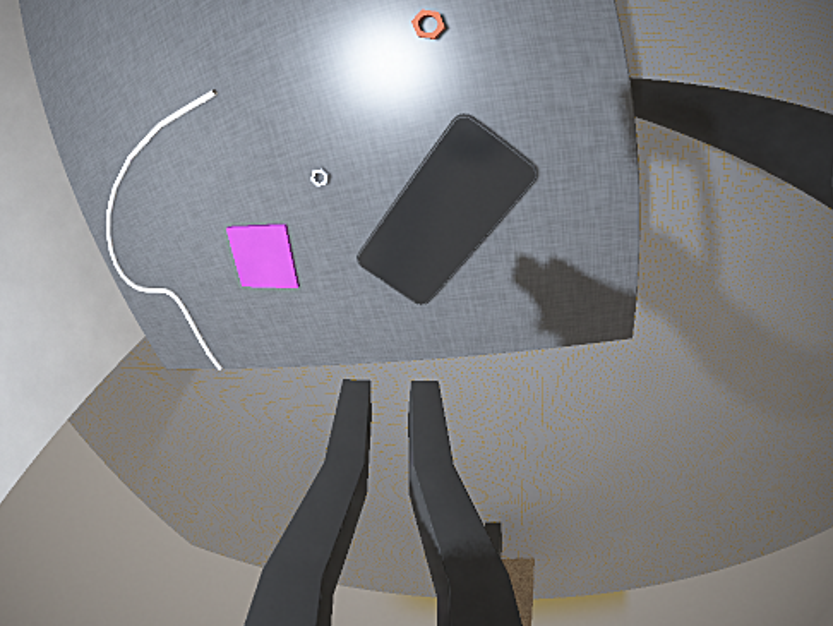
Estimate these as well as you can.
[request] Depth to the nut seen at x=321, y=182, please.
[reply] 12 inches.
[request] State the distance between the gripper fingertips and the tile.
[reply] About 10 inches.
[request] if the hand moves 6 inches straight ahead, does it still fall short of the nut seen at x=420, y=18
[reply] Yep
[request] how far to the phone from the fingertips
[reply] Estimated at 8 inches.
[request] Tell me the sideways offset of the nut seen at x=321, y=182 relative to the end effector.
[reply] Looks like 2 inches left.
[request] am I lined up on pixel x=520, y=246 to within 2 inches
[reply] Nope
